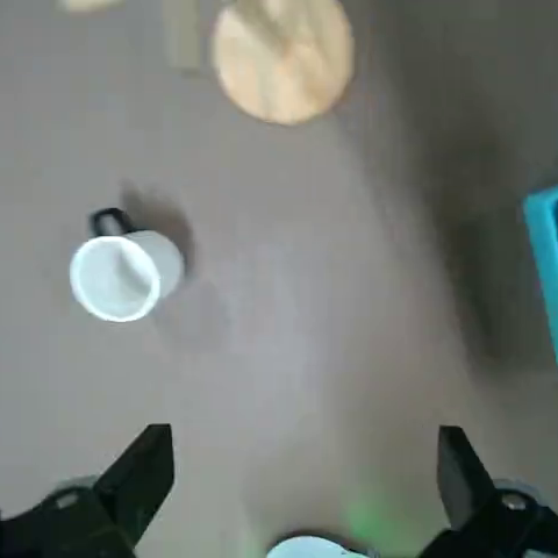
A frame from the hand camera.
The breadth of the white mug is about 0.105 m.
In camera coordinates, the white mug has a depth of 0.567 m.
